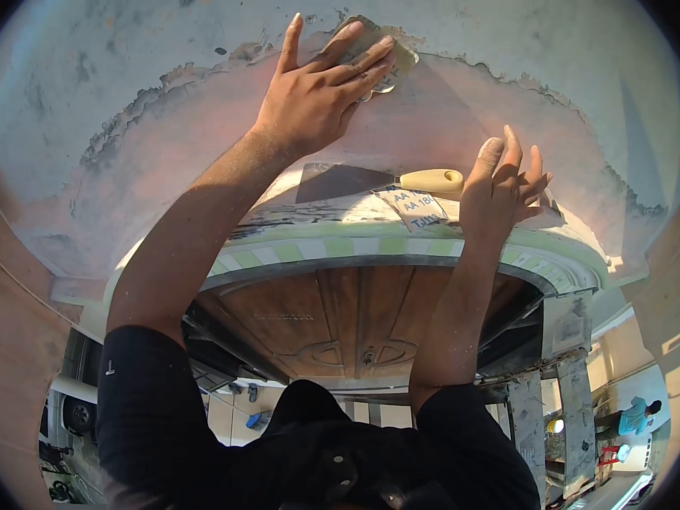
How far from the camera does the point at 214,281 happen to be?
0.59 meters

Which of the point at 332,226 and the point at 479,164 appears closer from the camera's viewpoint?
the point at 479,164

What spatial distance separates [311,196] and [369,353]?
4.589 ft

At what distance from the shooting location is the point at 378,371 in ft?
7.02

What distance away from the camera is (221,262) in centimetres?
53.5

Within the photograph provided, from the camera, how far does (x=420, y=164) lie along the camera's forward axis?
34.0 cm

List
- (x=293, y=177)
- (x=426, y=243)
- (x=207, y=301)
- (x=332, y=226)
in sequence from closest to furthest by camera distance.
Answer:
(x=332, y=226) → (x=293, y=177) → (x=426, y=243) → (x=207, y=301)

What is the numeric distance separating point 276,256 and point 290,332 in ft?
2.62

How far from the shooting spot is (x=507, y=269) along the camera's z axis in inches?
22.85

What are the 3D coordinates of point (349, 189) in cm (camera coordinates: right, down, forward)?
(1.1, -7.9, 31.1)

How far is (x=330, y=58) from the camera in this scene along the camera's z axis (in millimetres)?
210

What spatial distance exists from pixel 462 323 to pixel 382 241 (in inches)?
9.03

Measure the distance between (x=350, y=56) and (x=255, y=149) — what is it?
0.15 meters

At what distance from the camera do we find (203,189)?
22.5 cm

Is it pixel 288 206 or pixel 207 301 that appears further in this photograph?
pixel 207 301

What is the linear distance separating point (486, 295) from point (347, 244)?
0.910 feet

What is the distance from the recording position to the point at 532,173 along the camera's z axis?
23.9cm

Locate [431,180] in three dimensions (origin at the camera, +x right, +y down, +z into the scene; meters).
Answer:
(0.109, -0.089, 0.290)

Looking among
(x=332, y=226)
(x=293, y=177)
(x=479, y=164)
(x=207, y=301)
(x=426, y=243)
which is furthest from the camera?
(x=207, y=301)

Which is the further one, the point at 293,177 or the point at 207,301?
the point at 207,301

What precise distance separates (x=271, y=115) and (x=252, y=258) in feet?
1.12

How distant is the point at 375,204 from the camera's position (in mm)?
301

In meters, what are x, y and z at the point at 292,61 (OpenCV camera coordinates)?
(-0.046, -0.194, 0.205)
